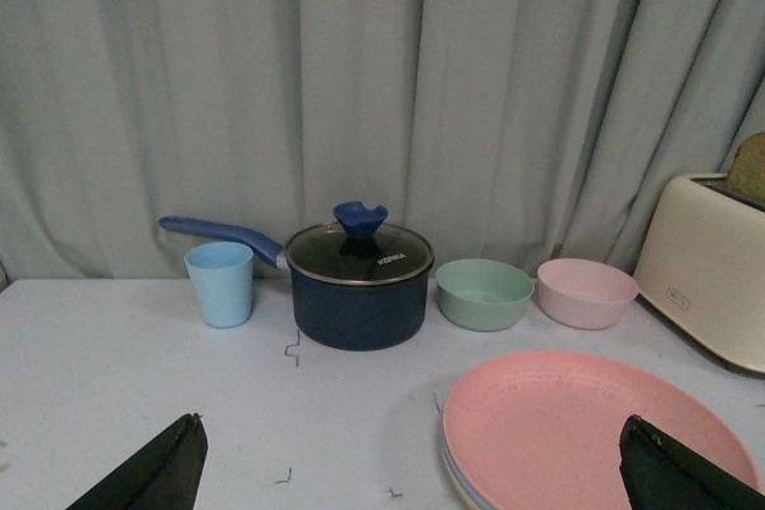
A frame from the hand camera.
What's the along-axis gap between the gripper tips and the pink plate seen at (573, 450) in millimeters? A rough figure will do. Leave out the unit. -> 234
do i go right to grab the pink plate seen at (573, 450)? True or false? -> true
